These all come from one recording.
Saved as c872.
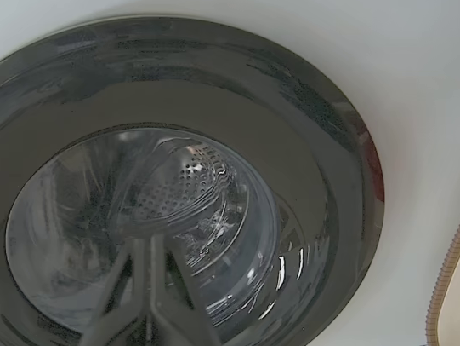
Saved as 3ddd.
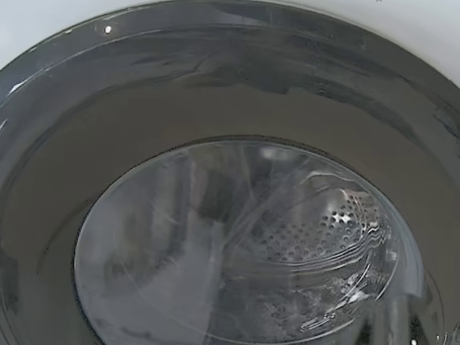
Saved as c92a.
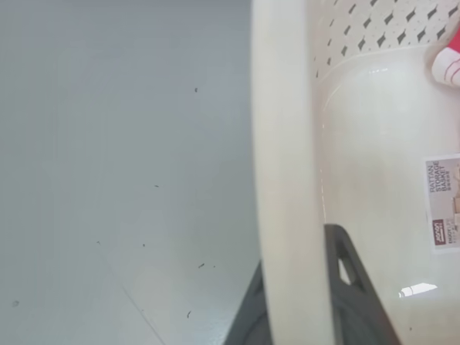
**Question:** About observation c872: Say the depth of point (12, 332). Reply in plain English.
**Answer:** The distance from the camera to point (12, 332) is 17.8 inches.

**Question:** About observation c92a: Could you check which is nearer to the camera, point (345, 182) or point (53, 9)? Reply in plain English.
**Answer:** In the depth comparison of point (345, 182) and point (53, 9), the closer one is point (345, 182).

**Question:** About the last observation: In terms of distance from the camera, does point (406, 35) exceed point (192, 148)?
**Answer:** no

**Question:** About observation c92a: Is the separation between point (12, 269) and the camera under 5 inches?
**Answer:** no

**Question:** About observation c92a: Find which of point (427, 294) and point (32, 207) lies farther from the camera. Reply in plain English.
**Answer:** Between point (427, 294) and point (32, 207), the one lying at greater depth is point (32, 207).

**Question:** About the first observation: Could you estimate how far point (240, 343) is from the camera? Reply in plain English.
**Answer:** Along the camera's viewing axis, point (240, 343) is 22.4 inches out.

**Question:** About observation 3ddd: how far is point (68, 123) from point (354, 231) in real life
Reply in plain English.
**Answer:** The distance separating point (354, 231) and point (68, 123) is roughly 10.1 inches.

